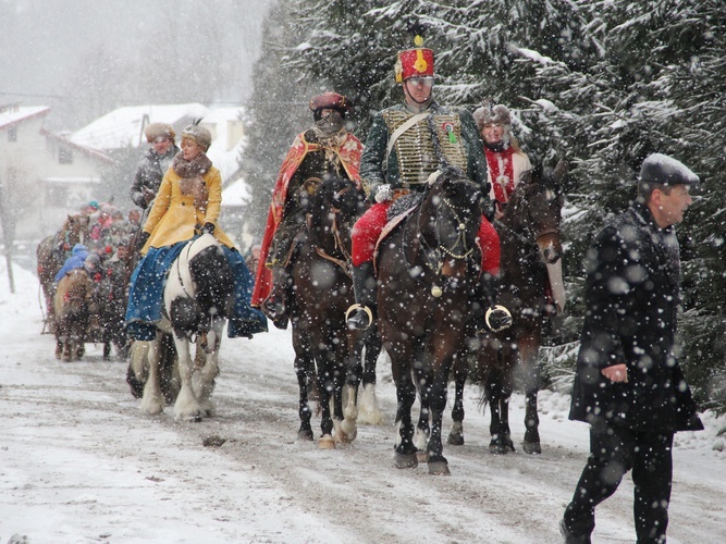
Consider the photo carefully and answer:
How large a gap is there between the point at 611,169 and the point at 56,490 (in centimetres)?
1027

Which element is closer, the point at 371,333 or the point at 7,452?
the point at 7,452

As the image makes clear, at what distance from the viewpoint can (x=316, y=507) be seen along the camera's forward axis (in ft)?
39.5

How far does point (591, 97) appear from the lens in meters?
23.3

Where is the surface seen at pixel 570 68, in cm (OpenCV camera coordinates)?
(269, -264, 2573)

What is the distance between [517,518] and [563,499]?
3.73 ft

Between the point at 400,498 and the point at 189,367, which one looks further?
the point at 189,367

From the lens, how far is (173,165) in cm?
1996

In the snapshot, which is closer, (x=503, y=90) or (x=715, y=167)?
(x=715, y=167)

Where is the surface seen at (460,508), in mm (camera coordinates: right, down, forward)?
(602, 1454, 12202)

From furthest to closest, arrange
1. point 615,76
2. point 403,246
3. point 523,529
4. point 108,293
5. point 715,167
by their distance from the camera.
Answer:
point 108,293, point 615,76, point 715,167, point 403,246, point 523,529

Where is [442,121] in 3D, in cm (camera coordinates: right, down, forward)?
(63, -119, 1569)

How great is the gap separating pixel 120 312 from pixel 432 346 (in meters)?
15.9

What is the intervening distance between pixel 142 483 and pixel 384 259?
9.56 feet

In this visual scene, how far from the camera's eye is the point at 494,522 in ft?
38.1

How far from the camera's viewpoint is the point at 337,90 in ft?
109

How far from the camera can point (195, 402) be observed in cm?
1933

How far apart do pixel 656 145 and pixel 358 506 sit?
9.32 meters

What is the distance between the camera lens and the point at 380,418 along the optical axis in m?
20.2

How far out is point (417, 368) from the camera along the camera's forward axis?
584 inches

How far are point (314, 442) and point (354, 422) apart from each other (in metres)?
0.39

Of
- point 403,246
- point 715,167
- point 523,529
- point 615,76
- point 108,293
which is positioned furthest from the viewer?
point 108,293

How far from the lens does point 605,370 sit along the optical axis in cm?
955
